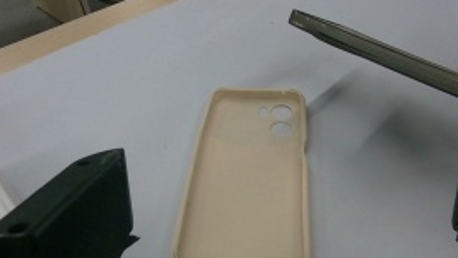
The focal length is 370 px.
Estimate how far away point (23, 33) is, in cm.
175.6
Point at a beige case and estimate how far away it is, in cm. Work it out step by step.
Pixel: (241, 228)
Edges: (187, 185), (307, 188)
Size in pixels = √((307 − 187)² + (188 − 185)²) = 120 px
Actual size ≈ 8.3 cm
Distance = focal length × actual size / size in pixels = 370 × 8.3 / 120 = 25.6 cm
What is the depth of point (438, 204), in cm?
24.9
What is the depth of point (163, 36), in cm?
41.0
